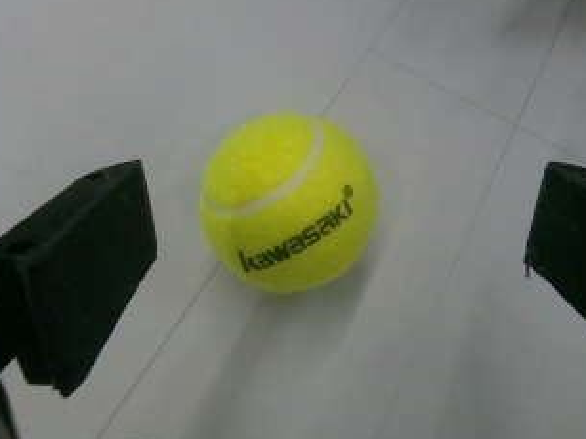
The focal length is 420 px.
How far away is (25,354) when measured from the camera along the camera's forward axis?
0.066 metres

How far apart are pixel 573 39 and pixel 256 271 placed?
259 millimetres

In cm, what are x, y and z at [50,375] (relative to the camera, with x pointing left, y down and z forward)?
(3.8, 2.4, 6.7)

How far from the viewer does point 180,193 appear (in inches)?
7.63

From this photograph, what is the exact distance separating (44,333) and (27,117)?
17.9cm

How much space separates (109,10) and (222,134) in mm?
104

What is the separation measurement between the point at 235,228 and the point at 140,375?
75 mm

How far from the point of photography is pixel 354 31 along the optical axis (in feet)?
0.793

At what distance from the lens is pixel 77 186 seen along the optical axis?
82 millimetres

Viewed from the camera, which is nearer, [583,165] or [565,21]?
[583,165]

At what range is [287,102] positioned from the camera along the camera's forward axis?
21.8 cm

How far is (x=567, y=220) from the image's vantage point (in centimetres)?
7.8

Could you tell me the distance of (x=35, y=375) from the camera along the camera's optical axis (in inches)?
2.66

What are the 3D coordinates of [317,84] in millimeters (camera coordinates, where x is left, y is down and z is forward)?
(-14, -73, 224)

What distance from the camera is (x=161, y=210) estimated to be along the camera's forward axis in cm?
19.0

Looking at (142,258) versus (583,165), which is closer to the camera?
(142,258)

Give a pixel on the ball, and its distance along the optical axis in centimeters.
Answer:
[289,203], 12.9 centimeters

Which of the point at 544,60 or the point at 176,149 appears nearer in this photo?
the point at 176,149
